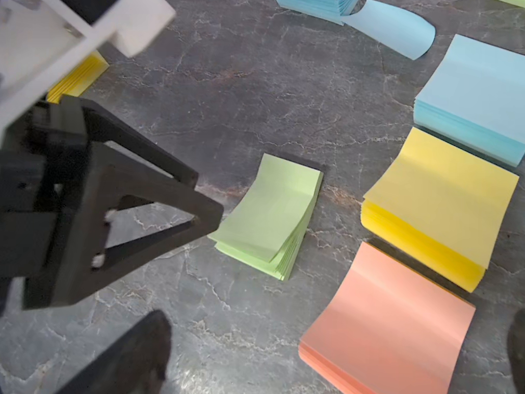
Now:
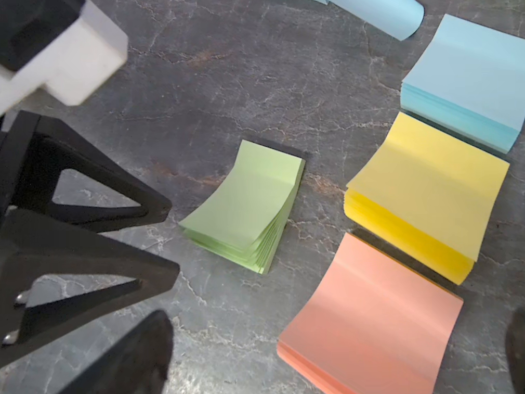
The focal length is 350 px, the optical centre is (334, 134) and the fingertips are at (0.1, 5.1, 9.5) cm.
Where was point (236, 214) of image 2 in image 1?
[258, 223]
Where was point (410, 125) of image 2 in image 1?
[423, 139]
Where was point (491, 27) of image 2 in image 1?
[500, 46]
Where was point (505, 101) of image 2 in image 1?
[514, 116]
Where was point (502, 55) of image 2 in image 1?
[510, 73]
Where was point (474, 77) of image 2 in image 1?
[484, 94]
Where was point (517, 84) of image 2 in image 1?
out of view
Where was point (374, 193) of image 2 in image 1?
[389, 204]
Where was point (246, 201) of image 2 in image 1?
[268, 211]
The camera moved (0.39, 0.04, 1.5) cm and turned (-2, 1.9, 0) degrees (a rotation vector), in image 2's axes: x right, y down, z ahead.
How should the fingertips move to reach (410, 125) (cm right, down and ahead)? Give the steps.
Match in image 1: (423, 139)
Lens distortion: small
Without the rotation = (423, 139) rotated by (2, -1.9, 0) degrees = (411, 127)
Parallax in y = 127 - 125 = 2 px, too small to triangulate
Estimated depth ≈ 23.8 cm
Right of the camera = (x - centre x) · depth / focal length = (410 - 334) · 23.8 / 350 = 5.2 cm
Down from the camera = (y - centre y) · depth / focal length = (125 - 134) · 23.8 / 350 = -0.6 cm
Offset = (right, down, depth) - fingertips = (5.2, -0.6, 23.8) - (0.1, 5.1, 9.5) = (5.1, -5.7, 14.3) cm
Between the fingers? no
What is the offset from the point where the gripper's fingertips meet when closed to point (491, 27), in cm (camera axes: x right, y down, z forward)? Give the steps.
Match in image 1: (500, 46)
Lens distortion: small
Without the rotation = (500, 46) rotated by (2, -1.9, 0) degrees = (487, 34)
Parallax in y = 34 - 27 = 7 px, too small to triangulate
Estimated depth ≈ 26.6 cm
Right of the camera ≈ 12.0 cm
Down from the camera ≈ -7.6 cm
Offset = (right, down, depth) - fingertips = (12.0, -7.6, 26.6) - (0.1, 5.1, 9.5) = (11.9, -12.7, 17.1) cm
Between the fingers? no
